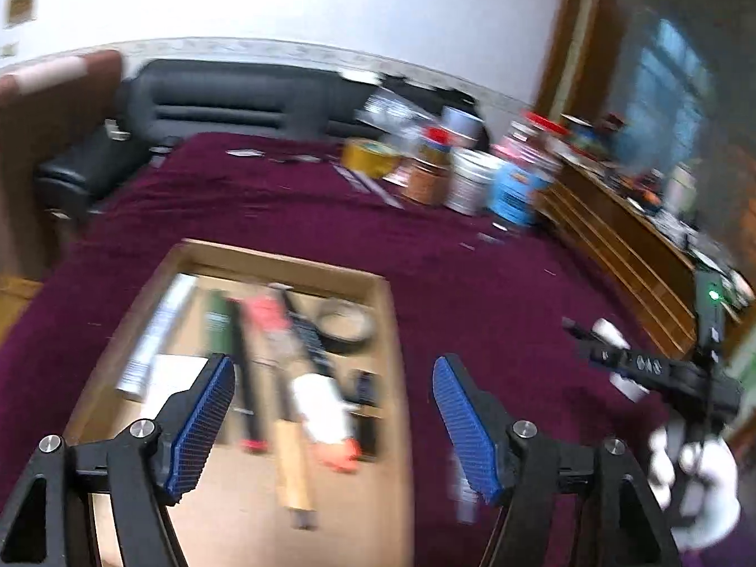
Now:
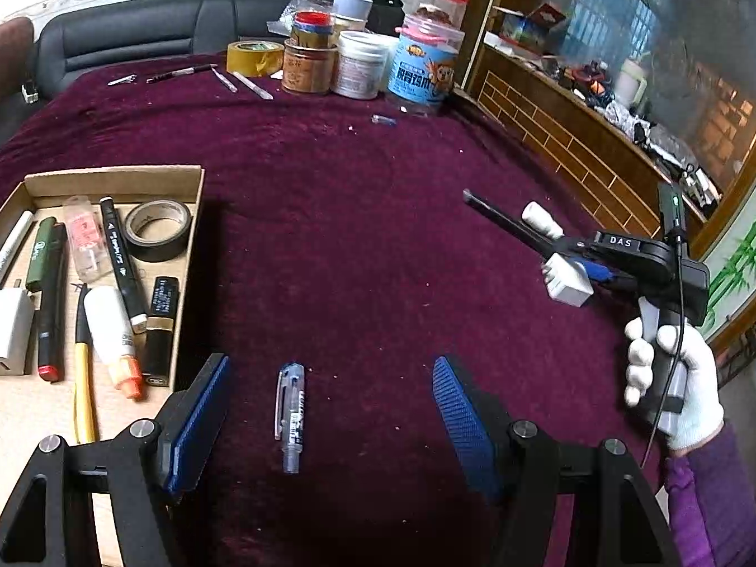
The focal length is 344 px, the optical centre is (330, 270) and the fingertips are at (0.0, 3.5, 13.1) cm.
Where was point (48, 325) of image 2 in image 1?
[248, 401]
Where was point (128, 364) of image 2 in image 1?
[349, 445]
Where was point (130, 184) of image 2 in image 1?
[307, 277]
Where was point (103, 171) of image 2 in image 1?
[282, 259]
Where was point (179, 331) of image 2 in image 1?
[394, 420]
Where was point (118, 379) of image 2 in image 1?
[333, 456]
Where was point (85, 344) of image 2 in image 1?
[289, 422]
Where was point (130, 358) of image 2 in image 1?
[353, 440]
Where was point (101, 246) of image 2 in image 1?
[293, 333]
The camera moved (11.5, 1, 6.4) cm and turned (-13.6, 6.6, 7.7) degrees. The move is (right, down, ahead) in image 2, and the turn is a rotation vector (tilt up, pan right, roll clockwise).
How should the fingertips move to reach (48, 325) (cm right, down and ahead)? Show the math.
Same point in image 1: (248, 401)
Lens distortion: too large to triangulate
Depth ≈ 17.0 cm
Right of the camera ≈ -18.8 cm
Down from the camera ≈ 3.7 cm
From the fingertips = (right, down, depth) - fingertips = (-18.8, 3.7, 17.0) - (0.0, 3.5, 13.1) = (-18.8, 0.2, 3.9) cm
Would the fingertips close on that exact spot? no
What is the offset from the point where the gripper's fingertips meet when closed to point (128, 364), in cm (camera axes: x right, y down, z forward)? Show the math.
Same point in image 1: (349, 445)
Lens distortion: too large to triangulate
Depth ≈ 16.5 cm
Right of the camera ≈ -11.4 cm
Down from the camera ≈ 5.3 cm
From the fingertips = (right, down, depth) - fingertips = (-11.4, 5.3, 16.5) - (0.0, 3.5, 13.1) = (-11.4, 1.8, 3.4) cm
Would the fingertips close on that exact spot? no
